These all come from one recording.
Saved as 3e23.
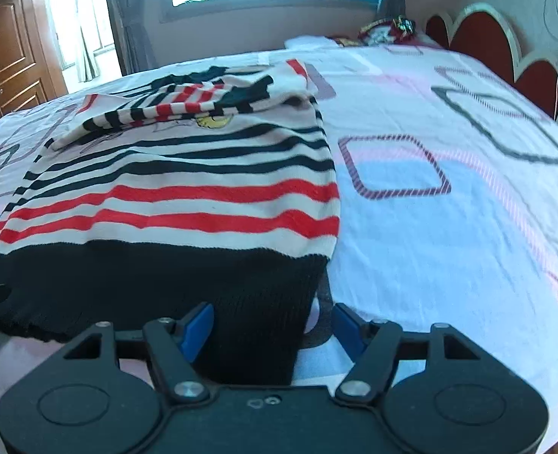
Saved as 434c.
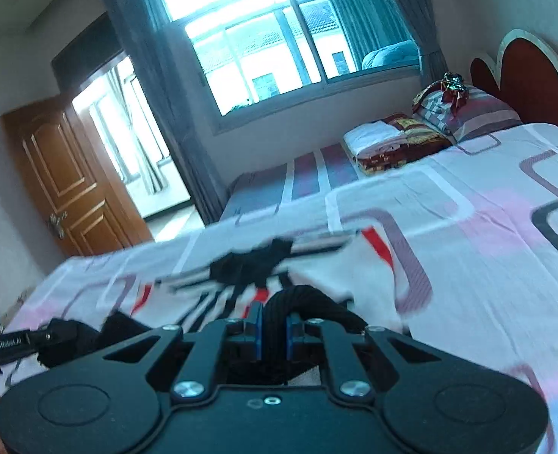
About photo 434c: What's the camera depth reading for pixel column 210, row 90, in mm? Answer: around 1870 millimeters
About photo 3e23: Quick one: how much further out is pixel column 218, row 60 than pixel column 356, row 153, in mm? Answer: around 325 millimeters
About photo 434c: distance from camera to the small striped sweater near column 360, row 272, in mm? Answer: around 359 millimeters
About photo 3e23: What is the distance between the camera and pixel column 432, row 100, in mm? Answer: around 411 millimeters
